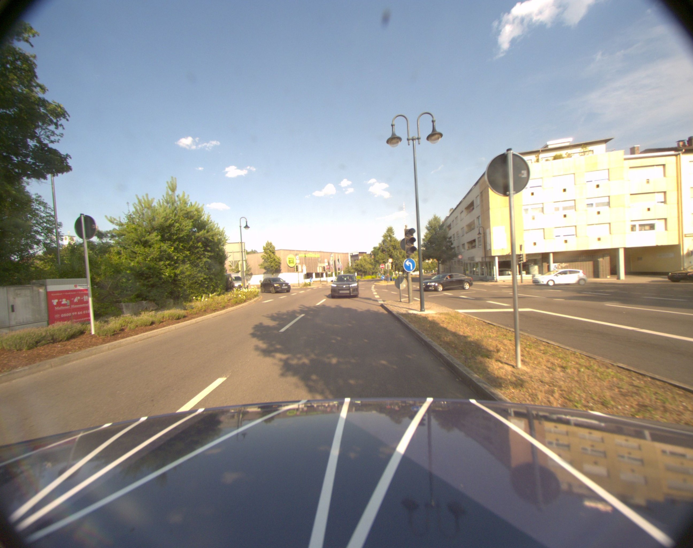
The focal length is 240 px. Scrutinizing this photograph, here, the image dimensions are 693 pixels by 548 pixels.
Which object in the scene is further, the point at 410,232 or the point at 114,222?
the point at 114,222

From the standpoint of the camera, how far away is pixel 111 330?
6.57m

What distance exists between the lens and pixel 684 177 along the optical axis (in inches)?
975

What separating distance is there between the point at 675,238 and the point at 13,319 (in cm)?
4712

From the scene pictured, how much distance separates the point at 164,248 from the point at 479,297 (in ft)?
56.9

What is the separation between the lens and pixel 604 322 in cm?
723

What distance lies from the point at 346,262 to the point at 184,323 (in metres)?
71.4

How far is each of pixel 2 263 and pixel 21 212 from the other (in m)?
2.11

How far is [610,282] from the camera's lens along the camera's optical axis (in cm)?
2310

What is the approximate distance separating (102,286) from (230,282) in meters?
24.6

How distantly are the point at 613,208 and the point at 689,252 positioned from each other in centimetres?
861

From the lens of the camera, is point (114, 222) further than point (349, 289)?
No

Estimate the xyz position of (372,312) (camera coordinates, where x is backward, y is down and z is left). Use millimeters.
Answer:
(-10517, 1522, -1070)

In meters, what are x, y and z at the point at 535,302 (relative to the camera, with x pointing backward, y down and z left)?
(-11.97, 1.26, -9.24)

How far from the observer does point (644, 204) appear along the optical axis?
2544 centimetres

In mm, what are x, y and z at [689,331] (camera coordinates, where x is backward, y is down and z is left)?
(-5969, 1332, -8382)

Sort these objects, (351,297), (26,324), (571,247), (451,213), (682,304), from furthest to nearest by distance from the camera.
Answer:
(451,213)
(571,247)
(351,297)
(682,304)
(26,324)

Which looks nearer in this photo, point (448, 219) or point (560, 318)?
point (560, 318)

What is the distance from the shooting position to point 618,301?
1125 cm

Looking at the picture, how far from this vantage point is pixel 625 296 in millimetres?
13051

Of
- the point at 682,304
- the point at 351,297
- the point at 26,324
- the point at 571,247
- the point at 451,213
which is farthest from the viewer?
the point at 451,213

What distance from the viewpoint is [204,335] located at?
7256 millimetres

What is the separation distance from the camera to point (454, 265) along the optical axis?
5135 cm
